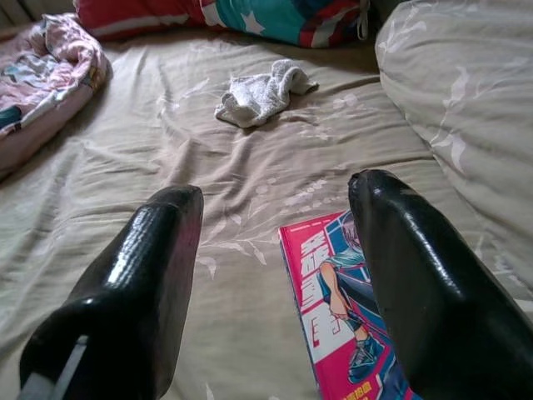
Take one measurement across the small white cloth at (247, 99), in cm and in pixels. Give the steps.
Actual size ≈ 17.0 cm
Endpoints: (219, 119), (297, 66)
Size in the image = √((297 - 219)² + (119 - 66)²) = 94 px
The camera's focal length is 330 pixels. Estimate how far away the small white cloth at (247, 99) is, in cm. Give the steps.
Depth = focal length × actual size / size in the image = 330 × 17.0 / 94 = 59.7 cm
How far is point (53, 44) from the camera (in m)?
0.91
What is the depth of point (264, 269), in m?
0.37
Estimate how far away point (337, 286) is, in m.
0.33
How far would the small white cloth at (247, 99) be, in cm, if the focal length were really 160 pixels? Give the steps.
Depth = focal length × actual size / size in the image = 160 × 17.0 / 94 = 28.9 cm
